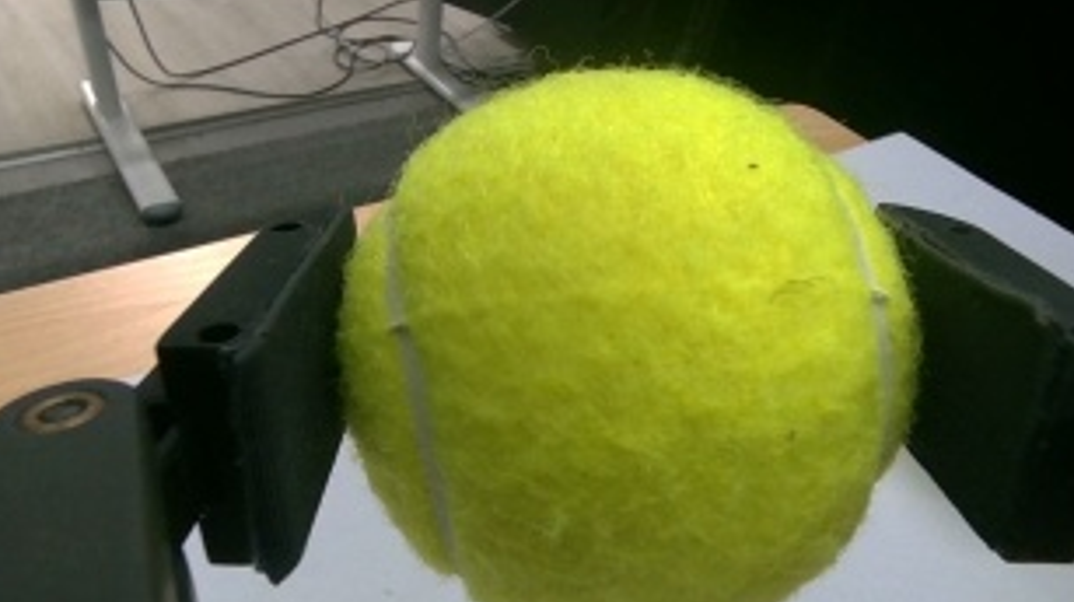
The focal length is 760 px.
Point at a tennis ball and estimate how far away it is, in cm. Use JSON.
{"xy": [627, 341], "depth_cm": 7.5}
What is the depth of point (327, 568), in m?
0.269
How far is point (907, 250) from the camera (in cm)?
9.9
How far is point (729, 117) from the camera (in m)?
0.086
